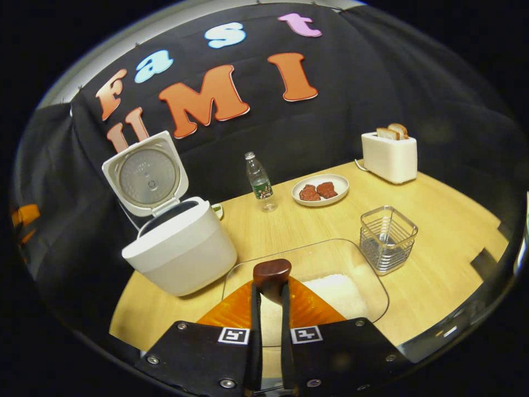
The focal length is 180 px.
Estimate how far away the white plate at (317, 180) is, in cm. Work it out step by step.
Real span ≈ 20.5 cm
Opposite edges: (292, 196), (349, 184)
Span in pixels = sqrt((349 - 292)^2 + (196 - 184)^2) = 58 px
Depth = focal length * real span / span in pixels = 180 * 20.5 / 58 = 63.6 cm
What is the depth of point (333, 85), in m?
0.599
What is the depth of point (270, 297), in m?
0.123
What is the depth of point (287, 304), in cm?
9.5
